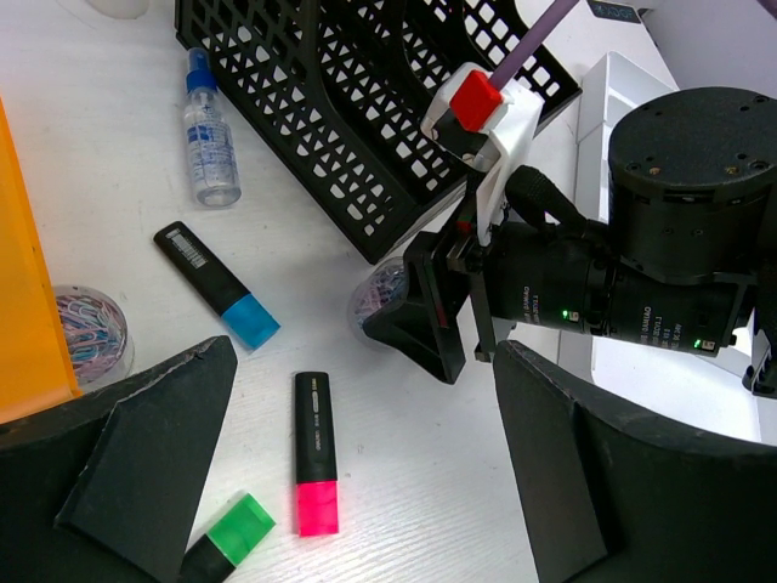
Operator: Alignment check: must the green highlighter at pixel [233, 537] move left or right in the picture to be in line with the fixed gripper?
Robot: right
Operator: Which sideways direction is away from the pink highlighter at pixel [313, 428] for the gripper, left or right?
Robot: right
Operator: Relative to the green highlighter at pixel [233, 537], is the pink highlighter at pixel [313, 428] up or down in the image?
Robot: up
